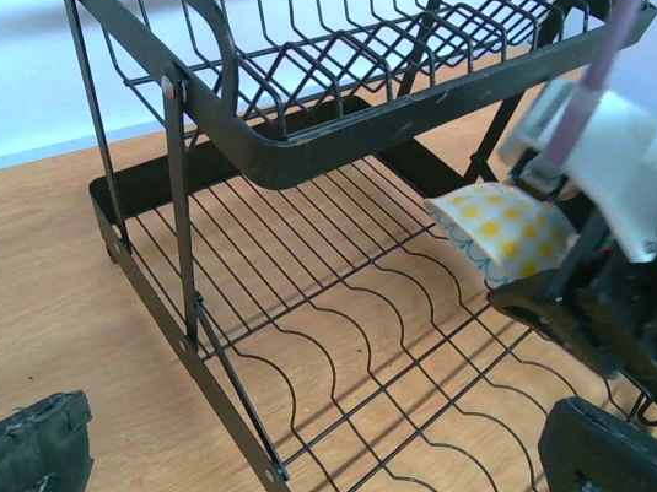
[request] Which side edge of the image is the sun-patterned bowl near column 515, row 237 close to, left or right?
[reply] right
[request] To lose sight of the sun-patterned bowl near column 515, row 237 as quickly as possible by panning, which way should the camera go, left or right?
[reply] left
